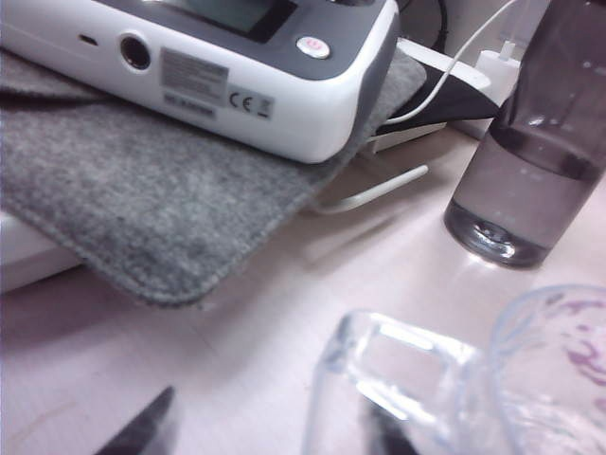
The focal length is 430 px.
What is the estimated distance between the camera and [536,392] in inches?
7.76

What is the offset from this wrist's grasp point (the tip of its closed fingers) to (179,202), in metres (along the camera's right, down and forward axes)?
(-0.034, -0.047, 0.047)

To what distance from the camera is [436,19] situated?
0.518 meters

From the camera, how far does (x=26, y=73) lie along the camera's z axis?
17.1cm

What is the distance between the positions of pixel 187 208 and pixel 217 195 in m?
0.013

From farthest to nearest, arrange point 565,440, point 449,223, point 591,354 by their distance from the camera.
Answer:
point 449,223
point 591,354
point 565,440

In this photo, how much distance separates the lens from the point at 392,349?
7.84 inches

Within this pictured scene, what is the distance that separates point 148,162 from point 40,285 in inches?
3.27

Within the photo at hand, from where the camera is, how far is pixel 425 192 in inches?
12.98

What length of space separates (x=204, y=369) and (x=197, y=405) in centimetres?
1.5

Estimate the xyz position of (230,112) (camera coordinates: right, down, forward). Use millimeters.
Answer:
(-31, -45, 165)

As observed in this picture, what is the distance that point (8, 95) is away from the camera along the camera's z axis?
161 millimetres

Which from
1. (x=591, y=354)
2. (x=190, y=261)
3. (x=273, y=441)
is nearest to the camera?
(x=190, y=261)

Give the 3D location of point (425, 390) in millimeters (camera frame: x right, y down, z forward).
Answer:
(49, 69, 186)

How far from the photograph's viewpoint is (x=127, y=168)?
146 millimetres

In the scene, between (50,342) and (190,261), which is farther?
(50,342)

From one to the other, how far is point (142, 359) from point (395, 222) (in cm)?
18.0

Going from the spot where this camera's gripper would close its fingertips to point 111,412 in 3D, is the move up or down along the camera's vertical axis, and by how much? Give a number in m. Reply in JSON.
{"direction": "down", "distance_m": 0.026}

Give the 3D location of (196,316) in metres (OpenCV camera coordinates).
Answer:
(-0.051, 0.039, 0.191)

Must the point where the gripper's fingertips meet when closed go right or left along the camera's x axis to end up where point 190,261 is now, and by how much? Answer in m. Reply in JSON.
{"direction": "left", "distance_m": 0.027}

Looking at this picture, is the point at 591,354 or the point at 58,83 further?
the point at 591,354

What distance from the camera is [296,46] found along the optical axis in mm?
169

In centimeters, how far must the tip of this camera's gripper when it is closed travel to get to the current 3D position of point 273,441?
7.2

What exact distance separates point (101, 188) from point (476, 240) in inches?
8.78

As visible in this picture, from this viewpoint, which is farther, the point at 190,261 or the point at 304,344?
the point at 304,344

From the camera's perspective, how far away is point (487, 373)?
0.201 m

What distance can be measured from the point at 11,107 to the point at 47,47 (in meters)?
0.030
